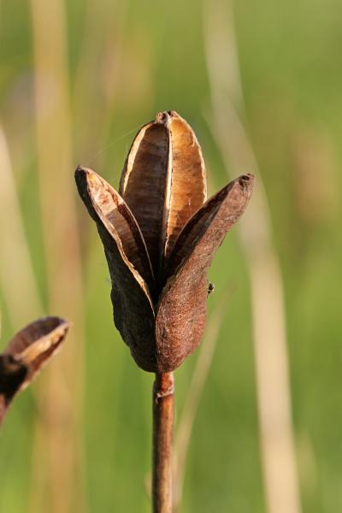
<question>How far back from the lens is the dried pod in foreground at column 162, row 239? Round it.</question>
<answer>About 23 cm.</answer>
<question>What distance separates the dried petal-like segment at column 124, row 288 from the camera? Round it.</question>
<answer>Roughly 22 cm.</answer>
